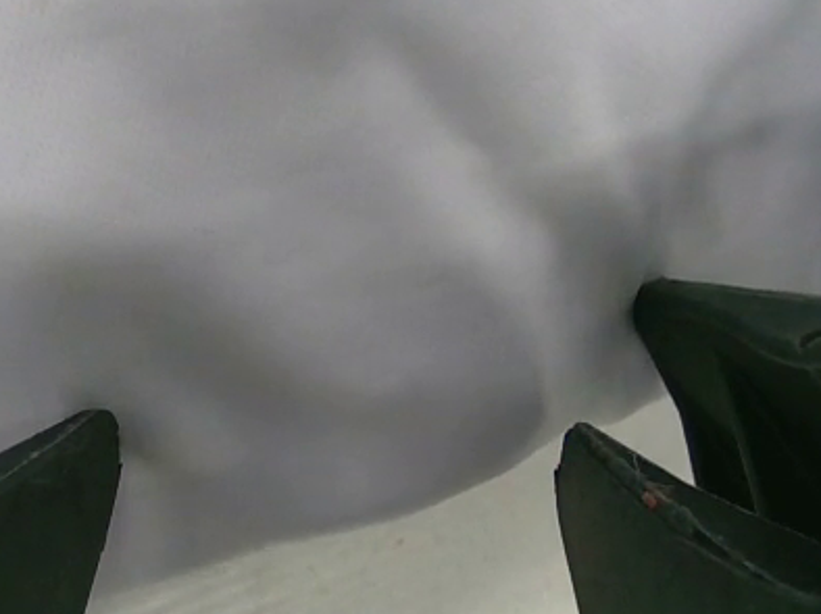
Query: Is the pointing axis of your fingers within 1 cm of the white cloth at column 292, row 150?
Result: no
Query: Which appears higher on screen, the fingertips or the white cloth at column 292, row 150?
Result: The white cloth at column 292, row 150 is higher in the image.
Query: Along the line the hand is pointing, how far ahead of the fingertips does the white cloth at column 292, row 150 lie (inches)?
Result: 1.5 in ahead.
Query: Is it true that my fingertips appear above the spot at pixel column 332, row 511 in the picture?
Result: Yes.
